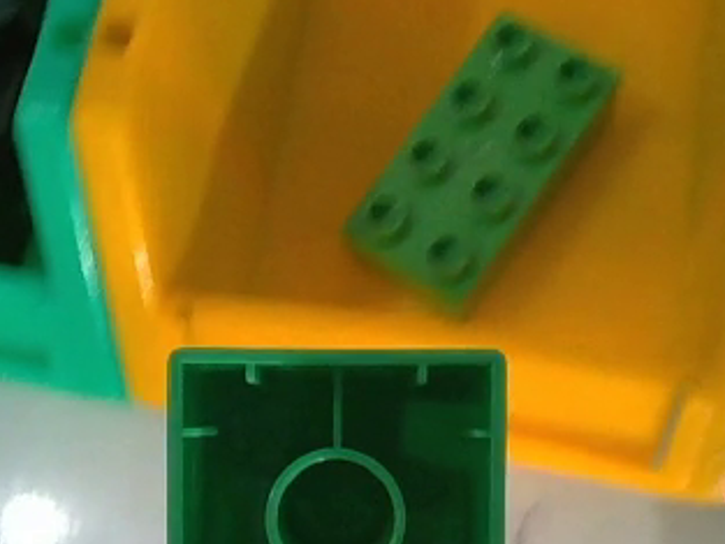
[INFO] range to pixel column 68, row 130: 0.15 meters
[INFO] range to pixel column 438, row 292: 0.19 meters
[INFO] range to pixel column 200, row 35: 0.18 meters
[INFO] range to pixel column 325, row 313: 0.17 meters
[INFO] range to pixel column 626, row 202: 0.21 meters
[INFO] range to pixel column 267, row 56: 0.21 meters
